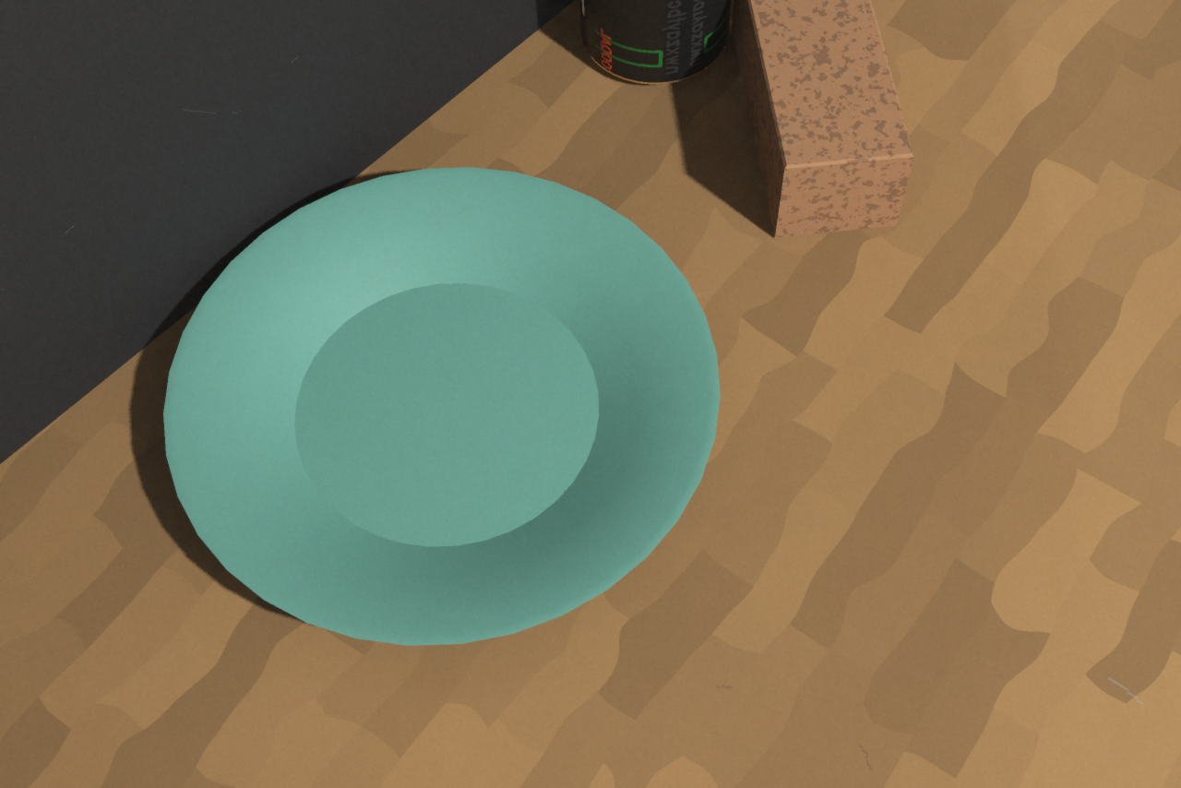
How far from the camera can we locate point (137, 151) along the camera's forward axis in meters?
0.430

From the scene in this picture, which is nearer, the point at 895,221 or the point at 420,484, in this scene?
the point at 420,484

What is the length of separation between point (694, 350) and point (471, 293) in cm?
7.8

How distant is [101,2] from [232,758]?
0.667 feet

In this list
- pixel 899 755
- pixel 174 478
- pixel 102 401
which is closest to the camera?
pixel 899 755

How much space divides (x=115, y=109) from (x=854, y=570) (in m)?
0.244

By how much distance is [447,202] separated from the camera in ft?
1.623

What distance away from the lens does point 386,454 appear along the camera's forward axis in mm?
460

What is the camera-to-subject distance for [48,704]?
426 mm

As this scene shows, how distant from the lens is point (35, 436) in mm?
470

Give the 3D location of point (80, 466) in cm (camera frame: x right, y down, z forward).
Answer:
(-15.6, 2.2, 46.4)

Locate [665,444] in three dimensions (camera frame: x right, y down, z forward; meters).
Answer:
(0.022, 0.015, 0.448)

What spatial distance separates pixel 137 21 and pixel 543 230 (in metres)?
0.145

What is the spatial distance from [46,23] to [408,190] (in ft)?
0.465

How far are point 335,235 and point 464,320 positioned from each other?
0.051 m

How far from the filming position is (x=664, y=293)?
0.473 metres

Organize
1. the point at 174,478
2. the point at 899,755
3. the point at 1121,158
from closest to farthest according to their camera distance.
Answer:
the point at 899,755 → the point at 174,478 → the point at 1121,158

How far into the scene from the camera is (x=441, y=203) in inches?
19.47

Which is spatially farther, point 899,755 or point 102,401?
point 102,401

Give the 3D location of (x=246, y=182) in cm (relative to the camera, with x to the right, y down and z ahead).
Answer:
(-10.7, -6.6, 47.6)

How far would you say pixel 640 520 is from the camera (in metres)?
0.433

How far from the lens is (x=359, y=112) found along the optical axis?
19.66 inches

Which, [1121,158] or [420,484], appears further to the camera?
[1121,158]
